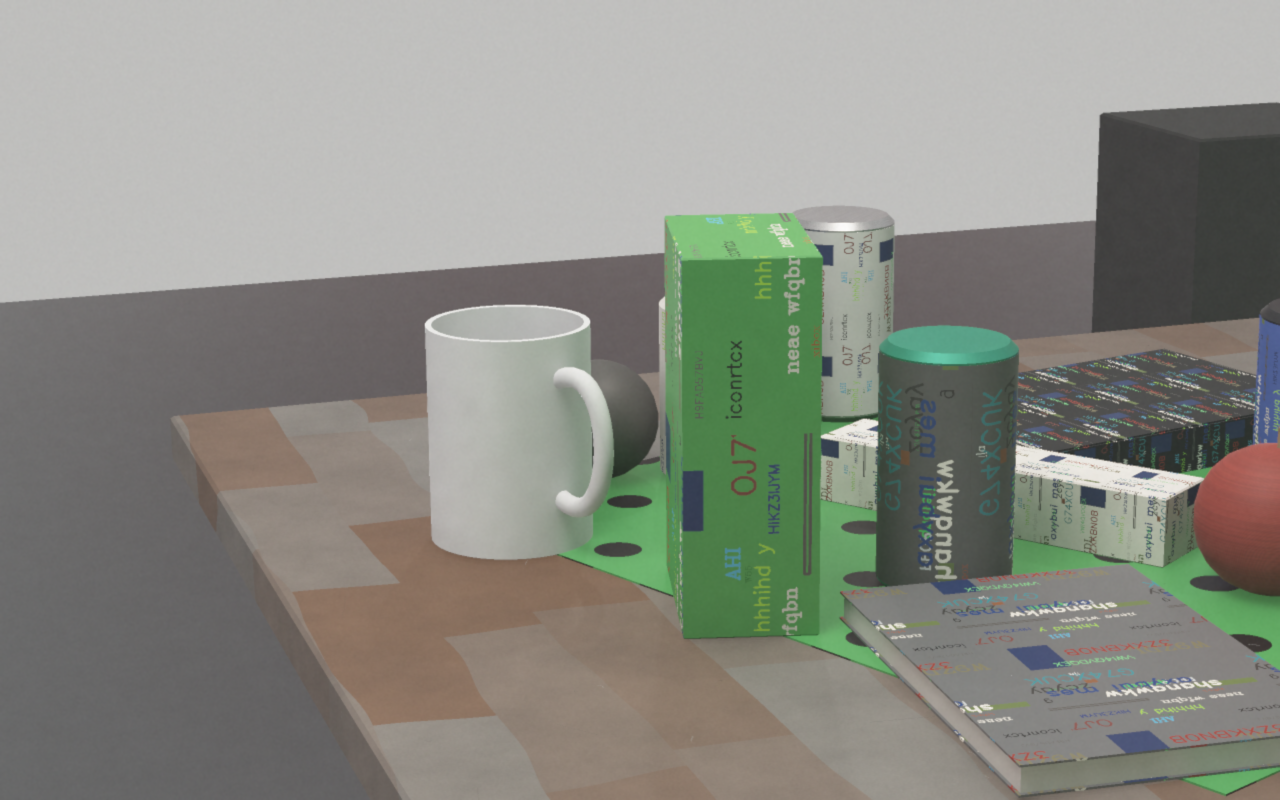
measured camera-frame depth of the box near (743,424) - 1.13 m
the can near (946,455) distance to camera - 1.18 m
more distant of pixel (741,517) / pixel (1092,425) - pixel (1092,425)
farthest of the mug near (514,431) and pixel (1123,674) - the mug near (514,431)
